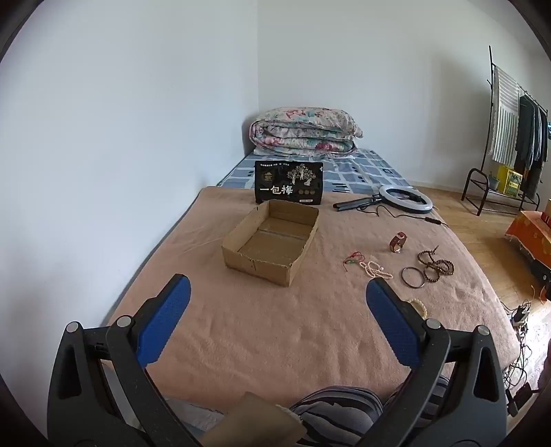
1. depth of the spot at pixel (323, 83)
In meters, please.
1.488 meters
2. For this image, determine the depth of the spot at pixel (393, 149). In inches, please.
65.9 inches
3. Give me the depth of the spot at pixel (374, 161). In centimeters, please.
136.2 centimeters
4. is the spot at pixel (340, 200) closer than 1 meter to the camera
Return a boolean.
true
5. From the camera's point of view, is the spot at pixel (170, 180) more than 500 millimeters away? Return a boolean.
true
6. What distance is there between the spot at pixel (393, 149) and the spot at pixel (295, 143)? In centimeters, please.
102.9 centimeters
